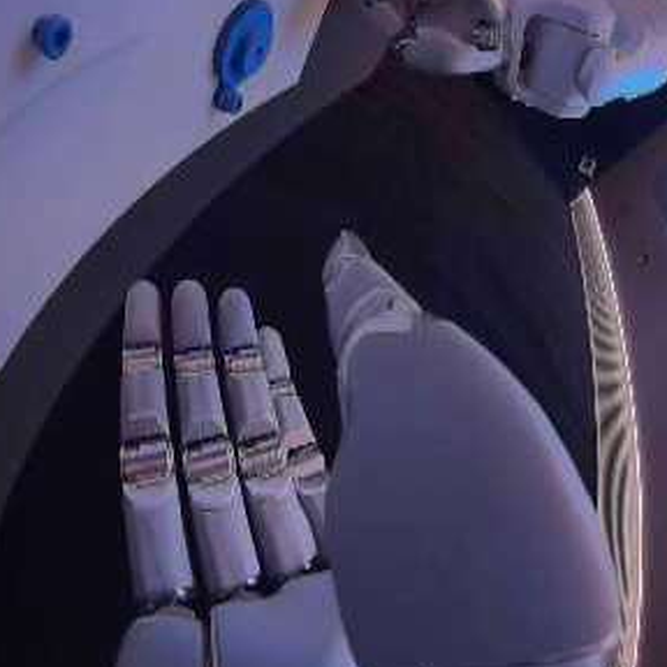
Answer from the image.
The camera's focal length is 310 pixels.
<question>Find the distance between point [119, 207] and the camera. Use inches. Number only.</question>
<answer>7.7</answer>
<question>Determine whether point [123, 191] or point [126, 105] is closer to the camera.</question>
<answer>point [126, 105]</answer>
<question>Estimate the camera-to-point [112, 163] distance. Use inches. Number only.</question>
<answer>6.5</answer>
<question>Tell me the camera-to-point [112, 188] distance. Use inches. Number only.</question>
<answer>7.0</answer>
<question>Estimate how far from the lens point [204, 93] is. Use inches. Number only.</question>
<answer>8.4</answer>
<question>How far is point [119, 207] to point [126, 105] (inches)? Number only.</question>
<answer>2.6</answer>
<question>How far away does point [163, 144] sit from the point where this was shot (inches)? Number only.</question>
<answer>8.1</answer>
